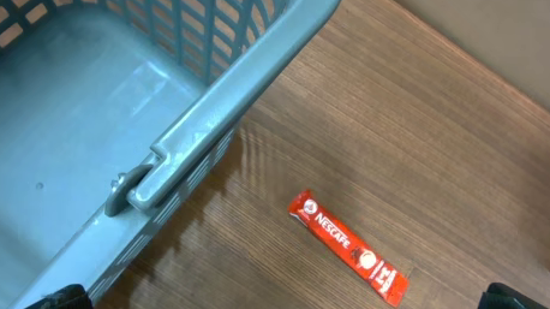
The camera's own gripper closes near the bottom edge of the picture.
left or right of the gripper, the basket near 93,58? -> Left
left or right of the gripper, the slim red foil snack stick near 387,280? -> Right
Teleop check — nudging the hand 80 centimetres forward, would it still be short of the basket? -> Nope
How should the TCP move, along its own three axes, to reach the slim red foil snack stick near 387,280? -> 10.6 centimetres right, 21.9 centimetres down, 25.1 centimetres forward
